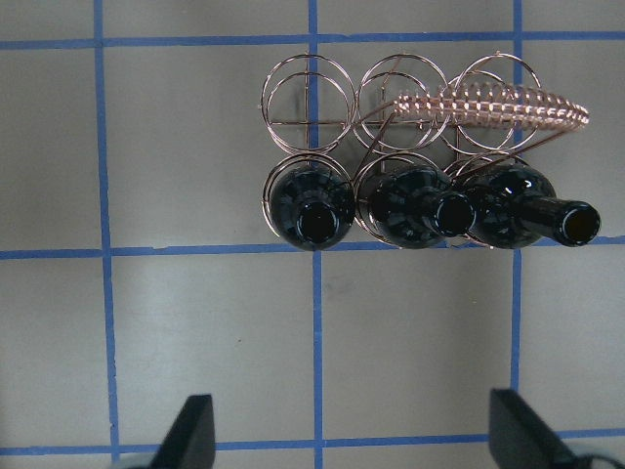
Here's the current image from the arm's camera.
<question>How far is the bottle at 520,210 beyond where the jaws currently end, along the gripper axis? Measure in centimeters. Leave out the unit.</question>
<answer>14.7</answer>
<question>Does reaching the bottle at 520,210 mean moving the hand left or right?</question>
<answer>right</answer>
